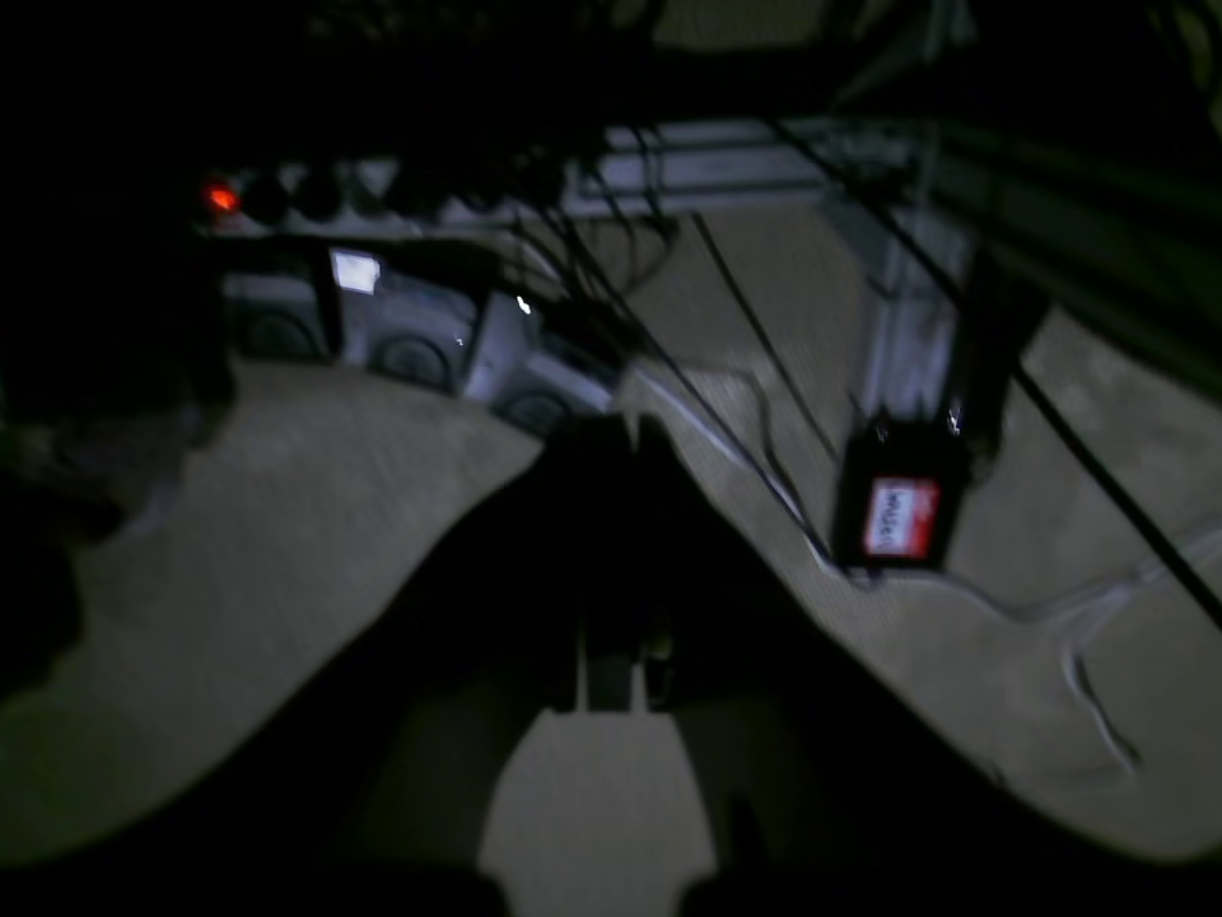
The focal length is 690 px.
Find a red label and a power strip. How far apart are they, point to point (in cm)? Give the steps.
Red label: pixel (903, 510), depth ≈ 60.3 cm
Power strip: pixel (382, 205), depth ≈ 49.5 cm
Offset in the image plane ≈ 47.7 cm
Depth offset = 60.3 - 49.5 = 10.8 cm
Straight-line distance = √(offset in the image plane² + depth offset²) = √(47.7² + 10.8²) = 48.9 cm
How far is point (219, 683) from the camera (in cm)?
99.0
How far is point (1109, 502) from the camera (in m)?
0.72
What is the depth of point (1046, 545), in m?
0.75
